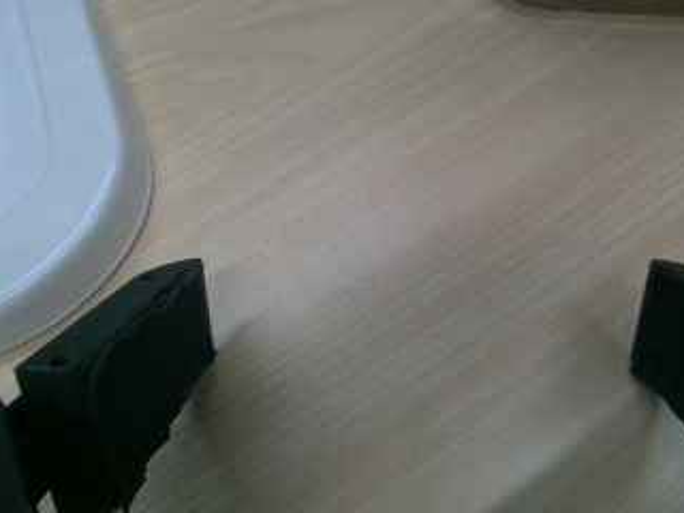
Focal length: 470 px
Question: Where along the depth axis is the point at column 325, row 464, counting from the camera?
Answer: 9.2 cm

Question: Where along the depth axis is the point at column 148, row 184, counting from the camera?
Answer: 12.4 cm

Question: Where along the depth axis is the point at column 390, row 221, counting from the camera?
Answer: 11.5 cm

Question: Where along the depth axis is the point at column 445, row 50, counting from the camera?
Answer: 14.0 cm

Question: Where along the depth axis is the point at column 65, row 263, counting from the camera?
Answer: 10.4 cm

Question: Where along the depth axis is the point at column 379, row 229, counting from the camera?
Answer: 11.5 cm

